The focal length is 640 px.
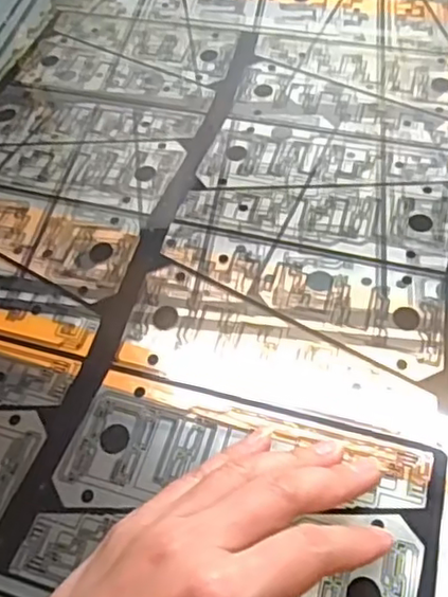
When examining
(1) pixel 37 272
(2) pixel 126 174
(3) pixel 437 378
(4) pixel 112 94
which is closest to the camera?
(3) pixel 437 378

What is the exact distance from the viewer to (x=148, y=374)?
0.315m

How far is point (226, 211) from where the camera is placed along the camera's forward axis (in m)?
0.373

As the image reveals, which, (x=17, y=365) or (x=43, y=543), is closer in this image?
(x=43, y=543)

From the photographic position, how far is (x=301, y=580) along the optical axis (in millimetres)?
223

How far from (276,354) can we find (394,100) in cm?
21.5

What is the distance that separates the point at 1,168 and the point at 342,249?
0.731ft

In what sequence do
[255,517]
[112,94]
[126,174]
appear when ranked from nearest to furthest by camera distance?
[255,517]
[126,174]
[112,94]

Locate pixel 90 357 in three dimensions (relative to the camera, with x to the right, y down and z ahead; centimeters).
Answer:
(-6.6, 2.8, 32.1)

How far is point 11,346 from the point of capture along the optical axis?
1.076 feet

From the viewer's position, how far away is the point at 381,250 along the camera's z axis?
0.351 m

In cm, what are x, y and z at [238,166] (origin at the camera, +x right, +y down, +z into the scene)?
(0.9, -8.3, 39.4)

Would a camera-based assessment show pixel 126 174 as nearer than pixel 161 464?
No

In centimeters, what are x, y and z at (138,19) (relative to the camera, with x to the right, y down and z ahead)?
(-7.0, -22.7, 50.2)

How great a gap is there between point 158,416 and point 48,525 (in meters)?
0.064

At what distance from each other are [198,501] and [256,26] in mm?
373

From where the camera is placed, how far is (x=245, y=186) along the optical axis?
38.4 centimetres

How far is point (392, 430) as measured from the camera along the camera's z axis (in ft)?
0.948

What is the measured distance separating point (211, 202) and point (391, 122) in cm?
13.5

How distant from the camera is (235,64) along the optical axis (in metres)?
0.458

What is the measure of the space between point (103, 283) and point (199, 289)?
53mm

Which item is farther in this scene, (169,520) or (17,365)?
(17,365)

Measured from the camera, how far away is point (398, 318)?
32.4 cm
